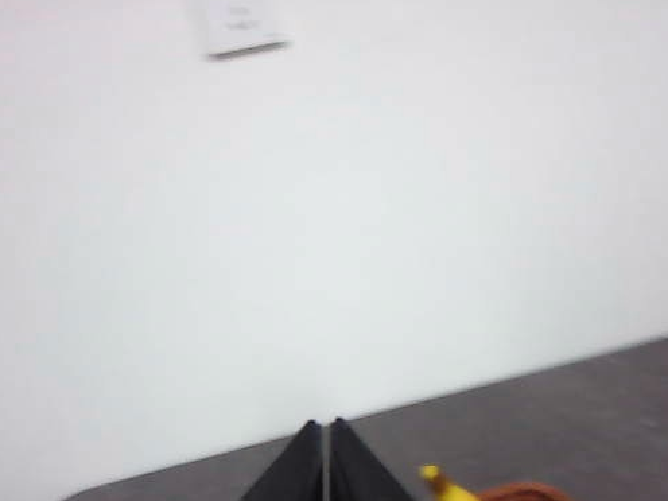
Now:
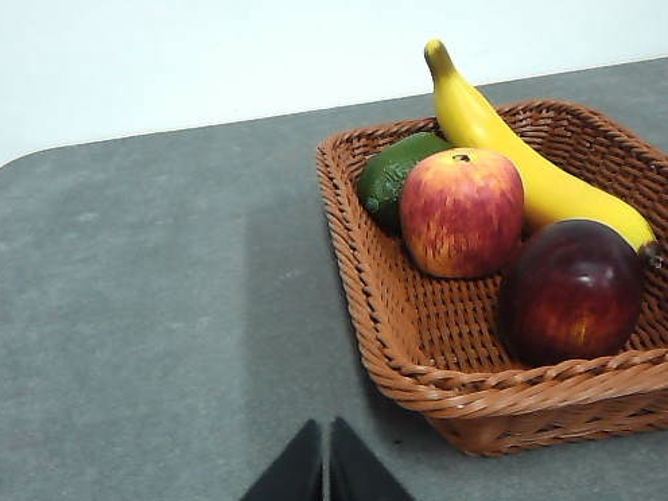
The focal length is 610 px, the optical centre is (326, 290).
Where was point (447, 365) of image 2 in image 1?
out of view
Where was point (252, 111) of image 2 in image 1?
[267, 436]
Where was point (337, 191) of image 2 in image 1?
out of view
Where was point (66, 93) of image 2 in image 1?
[103, 444]
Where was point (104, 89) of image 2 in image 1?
[136, 437]
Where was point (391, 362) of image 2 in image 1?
out of view
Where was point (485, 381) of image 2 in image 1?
out of view
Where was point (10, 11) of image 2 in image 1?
[57, 387]
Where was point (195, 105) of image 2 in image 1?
[217, 439]
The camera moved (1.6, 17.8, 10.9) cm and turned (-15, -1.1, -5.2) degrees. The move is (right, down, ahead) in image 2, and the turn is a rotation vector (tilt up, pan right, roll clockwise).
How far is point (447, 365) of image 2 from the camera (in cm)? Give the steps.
In image 1: out of view, so can't triangulate
Depth ≈ 29.9 cm
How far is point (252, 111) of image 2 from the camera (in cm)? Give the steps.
In image 1: (267, 436)
Lens distortion: small
Corrected for the turn = (267, 436) rotated by (15, 1.1, 5.2) degrees = (275, 268)
Shift in y = 268 - 111 = 157 px
Pixels from centre = 268 - 290 = -22 px
Depth = (focal length · move down - pixels from centre · move ahead) / shift = (610 · 17.8 - (-22) · 10.9) / 157 = (10858 - (-239.8)) / 157 = 11097.8 / 157 = 70.7 cm
